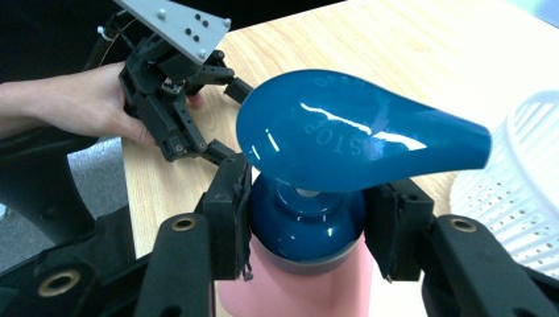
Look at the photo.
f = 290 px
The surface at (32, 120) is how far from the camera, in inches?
I'd say 10.2 inches.
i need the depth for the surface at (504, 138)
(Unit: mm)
I'd estimate 184 millimeters.
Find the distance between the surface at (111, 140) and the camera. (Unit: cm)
It's about 119.9 centimeters away.
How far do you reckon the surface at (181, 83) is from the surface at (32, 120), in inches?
~5.6 inches
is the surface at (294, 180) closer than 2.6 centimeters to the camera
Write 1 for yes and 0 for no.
0
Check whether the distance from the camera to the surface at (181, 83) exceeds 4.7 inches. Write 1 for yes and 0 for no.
1
